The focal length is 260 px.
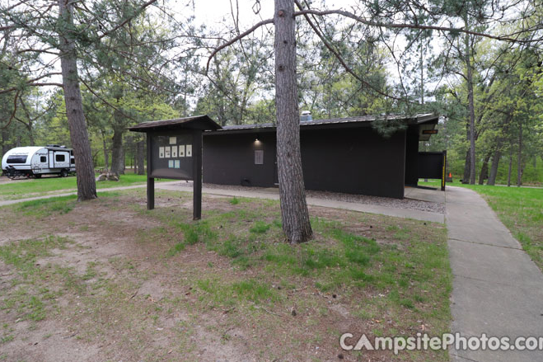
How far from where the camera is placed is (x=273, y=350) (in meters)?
1.93

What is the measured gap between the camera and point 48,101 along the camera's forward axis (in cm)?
948

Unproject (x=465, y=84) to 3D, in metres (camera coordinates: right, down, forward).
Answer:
(12.75, -6.33, 16.27)

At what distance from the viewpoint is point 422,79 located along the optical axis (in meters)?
4.40

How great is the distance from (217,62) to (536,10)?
5455 mm

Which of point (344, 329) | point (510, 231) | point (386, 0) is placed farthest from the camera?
point (510, 231)

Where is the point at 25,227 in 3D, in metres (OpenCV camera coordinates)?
(-4.98, 0.93, 5.37)

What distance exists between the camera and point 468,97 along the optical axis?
15582mm

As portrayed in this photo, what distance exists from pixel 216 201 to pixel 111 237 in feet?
11.2

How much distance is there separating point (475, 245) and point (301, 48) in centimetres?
512

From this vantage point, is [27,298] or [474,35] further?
[474,35]

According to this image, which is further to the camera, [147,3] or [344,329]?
[147,3]

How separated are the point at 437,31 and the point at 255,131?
8.13 meters

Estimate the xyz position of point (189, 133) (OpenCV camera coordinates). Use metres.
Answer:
(-1.82, -1.06, 5.79)

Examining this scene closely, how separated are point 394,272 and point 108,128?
14.3m

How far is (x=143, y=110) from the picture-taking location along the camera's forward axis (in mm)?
15062

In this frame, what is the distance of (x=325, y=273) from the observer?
10.1ft

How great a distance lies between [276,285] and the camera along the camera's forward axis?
2873 mm

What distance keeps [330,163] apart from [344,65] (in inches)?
228

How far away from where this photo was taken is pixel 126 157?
38.3 m

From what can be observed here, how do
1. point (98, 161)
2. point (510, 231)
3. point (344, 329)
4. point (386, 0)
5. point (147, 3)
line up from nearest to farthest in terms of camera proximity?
point (344, 329) < point (386, 0) < point (147, 3) < point (510, 231) < point (98, 161)

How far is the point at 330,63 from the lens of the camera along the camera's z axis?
540 centimetres

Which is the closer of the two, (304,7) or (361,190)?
(304,7)
